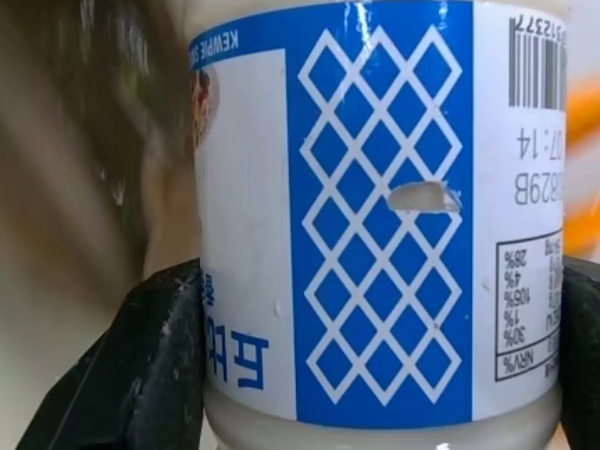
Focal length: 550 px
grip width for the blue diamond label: 50 mm
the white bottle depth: 64 mm
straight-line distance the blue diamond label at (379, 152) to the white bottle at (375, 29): 14 mm
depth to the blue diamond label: 65 mm
